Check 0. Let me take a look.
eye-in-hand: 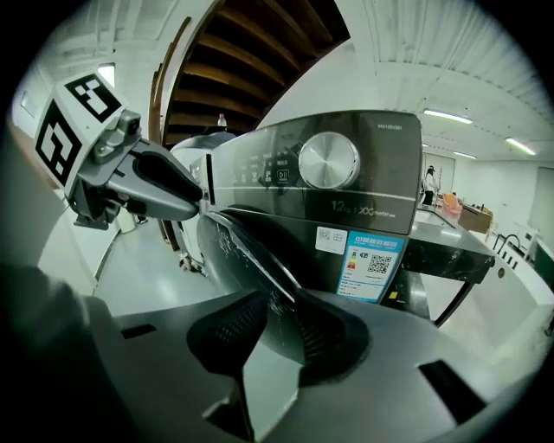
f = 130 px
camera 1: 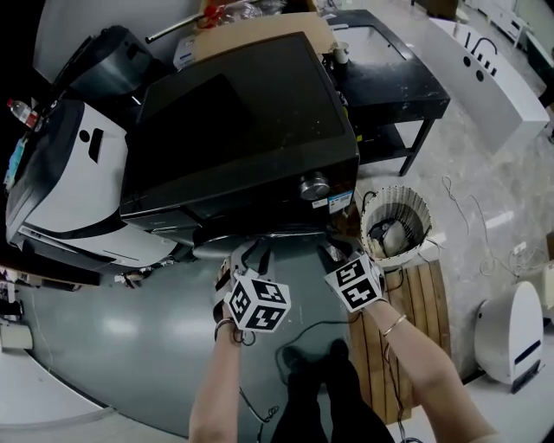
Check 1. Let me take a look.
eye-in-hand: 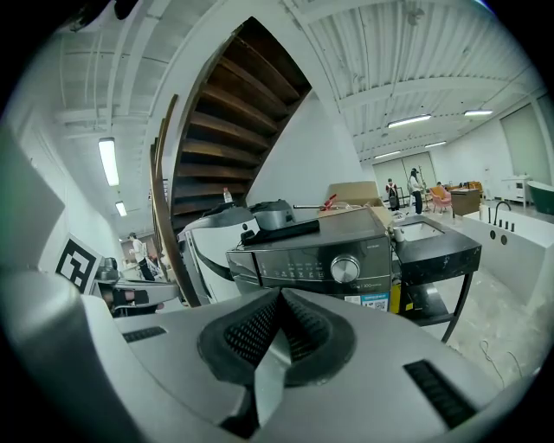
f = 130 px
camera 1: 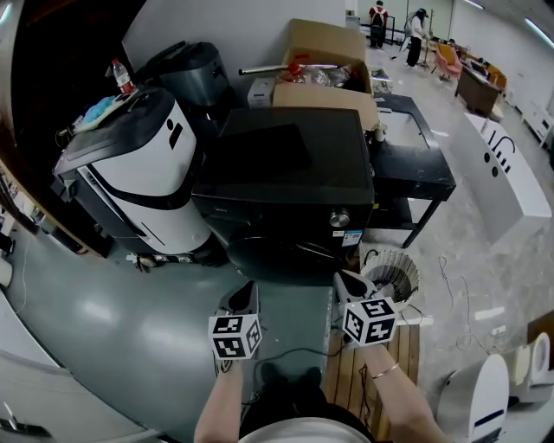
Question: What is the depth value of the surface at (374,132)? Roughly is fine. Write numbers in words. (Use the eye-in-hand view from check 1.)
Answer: three hundred twenty-one centimetres

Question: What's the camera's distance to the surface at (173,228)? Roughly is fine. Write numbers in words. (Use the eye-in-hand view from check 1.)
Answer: one hundred fifty-five centimetres

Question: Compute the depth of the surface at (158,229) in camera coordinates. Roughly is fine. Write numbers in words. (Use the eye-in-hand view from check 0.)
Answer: two hundred thirty centimetres

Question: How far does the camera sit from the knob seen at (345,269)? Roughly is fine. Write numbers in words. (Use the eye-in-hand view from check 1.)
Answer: twenty-eight centimetres

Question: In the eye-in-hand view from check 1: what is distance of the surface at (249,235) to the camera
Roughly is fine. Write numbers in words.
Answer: one hundred five centimetres

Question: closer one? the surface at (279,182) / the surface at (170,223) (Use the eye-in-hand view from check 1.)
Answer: the surface at (170,223)

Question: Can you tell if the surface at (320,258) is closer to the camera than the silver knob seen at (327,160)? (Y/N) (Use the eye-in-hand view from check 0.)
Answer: N

